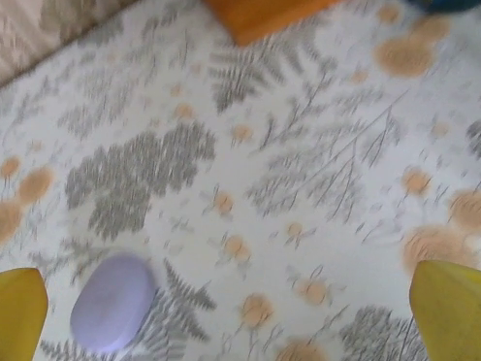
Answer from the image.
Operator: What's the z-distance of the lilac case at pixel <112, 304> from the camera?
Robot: The camera is 229mm from the lilac case at pixel <112, 304>.
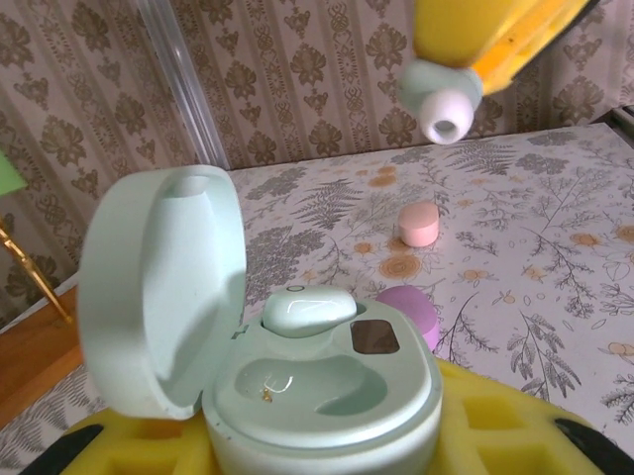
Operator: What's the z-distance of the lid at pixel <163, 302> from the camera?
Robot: The camera is 69mm from the lid at pixel <163, 302>.
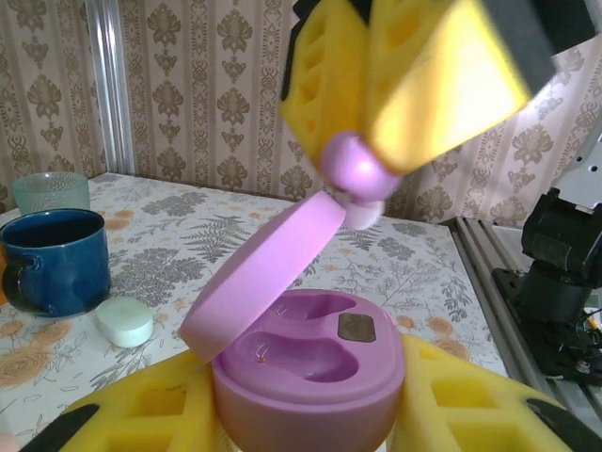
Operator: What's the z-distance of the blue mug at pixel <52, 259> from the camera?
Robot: The camera is 330mm from the blue mug at pixel <52, 259>.
